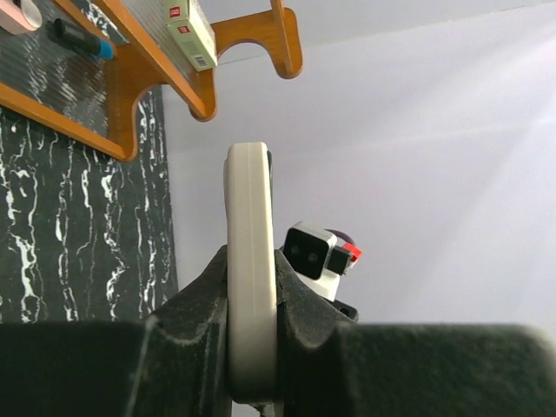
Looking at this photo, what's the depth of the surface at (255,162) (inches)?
4.3
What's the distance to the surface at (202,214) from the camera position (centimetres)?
81.2
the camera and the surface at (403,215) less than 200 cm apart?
yep
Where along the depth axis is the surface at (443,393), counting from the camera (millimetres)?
32
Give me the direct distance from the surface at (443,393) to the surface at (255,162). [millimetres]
85
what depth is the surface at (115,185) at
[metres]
0.567
